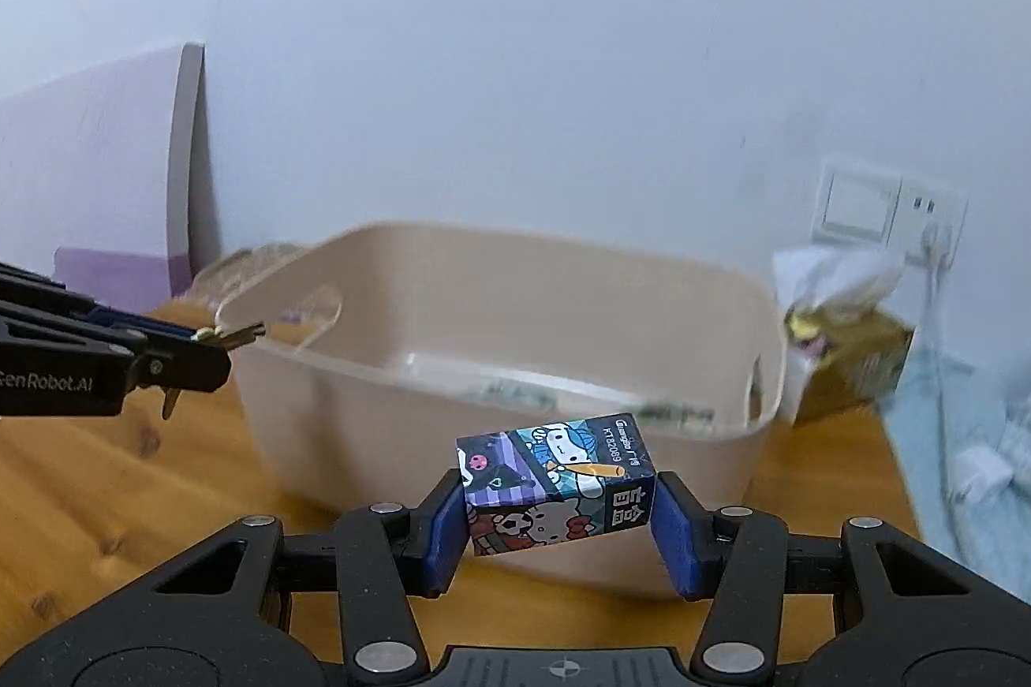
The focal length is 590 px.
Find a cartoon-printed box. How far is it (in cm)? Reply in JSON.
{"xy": [558, 483], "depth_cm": 13.0}
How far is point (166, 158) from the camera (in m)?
0.617
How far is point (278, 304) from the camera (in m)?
0.339
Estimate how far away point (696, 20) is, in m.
0.509
